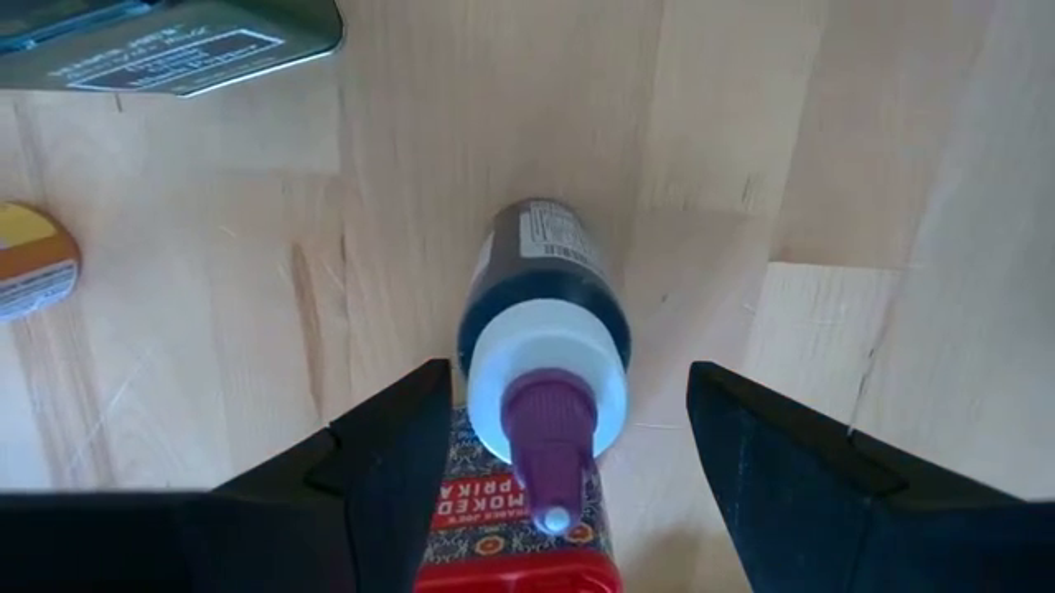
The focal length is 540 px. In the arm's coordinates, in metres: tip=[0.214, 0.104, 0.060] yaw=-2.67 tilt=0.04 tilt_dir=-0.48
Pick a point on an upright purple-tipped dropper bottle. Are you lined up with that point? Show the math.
Upright purple-tipped dropper bottle: at (541, 336)
Spot straight below the gripper: (578, 385)
Offset right in the image ≈ -0.007 m
Offset up in the image ≈ 0.019 m
Image right, in the arm's axes = (cos(yaw), sin(yaw)) = (cos(-2.67), sin(-2.67)) = (-0.891, -0.454)
Image up, in the arm's axes = (-sin(yaw), cos(yaw)) = (0.454, -0.891)
Move = offset right × image right + offset up × image up = -0.007 × (-0.891, -0.454) + 0.019 × (0.454, -0.891) = (0.015, -0.014) m
Target = tip + move = (0.214, 0.104) + (0.015, -0.014) = (0.229, 0.090) m
Distance to move = √(0.015² + (-0.014)²) = 0.021 m
Lined up (within 0.02 m)? 0.021 ≥ 0.02, so no
